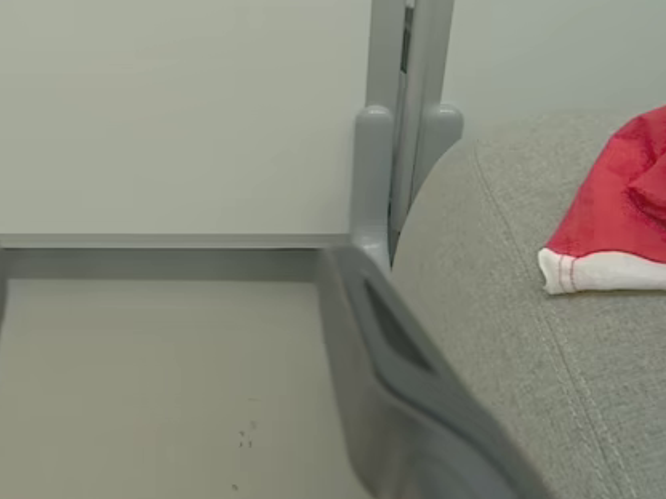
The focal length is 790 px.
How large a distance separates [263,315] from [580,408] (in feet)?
2.057

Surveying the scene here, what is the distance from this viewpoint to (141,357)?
87.3cm

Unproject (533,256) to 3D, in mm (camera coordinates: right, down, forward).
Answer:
(105, 4, 453)

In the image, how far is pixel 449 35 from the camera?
846 mm

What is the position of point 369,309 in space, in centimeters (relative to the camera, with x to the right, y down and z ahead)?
(0.4, 0.7, 9.8)

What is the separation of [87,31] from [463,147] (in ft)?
1.434

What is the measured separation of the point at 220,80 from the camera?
2.783 ft

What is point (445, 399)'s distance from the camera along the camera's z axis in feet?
0.278

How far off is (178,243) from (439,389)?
2.896 ft

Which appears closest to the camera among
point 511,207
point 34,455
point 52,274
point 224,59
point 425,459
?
point 425,459

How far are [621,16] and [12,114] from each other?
64.4 centimetres

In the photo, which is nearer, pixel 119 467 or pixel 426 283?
pixel 426 283

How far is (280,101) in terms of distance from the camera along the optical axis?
0.867 metres

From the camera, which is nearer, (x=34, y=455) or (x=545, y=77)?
(x=34, y=455)

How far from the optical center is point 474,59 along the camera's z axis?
861 millimetres

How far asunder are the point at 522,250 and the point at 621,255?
0.062 m

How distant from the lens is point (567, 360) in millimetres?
384

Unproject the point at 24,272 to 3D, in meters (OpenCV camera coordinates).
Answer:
(-0.409, 0.030, 0.991)

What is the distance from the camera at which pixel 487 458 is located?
3.10 inches

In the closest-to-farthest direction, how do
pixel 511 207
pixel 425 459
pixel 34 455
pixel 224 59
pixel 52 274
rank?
pixel 425 459, pixel 511 207, pixel 34 455, pixel 224 59, pixel 52 274

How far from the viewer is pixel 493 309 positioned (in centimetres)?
44.4

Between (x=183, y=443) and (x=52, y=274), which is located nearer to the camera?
(x=183, y=443)
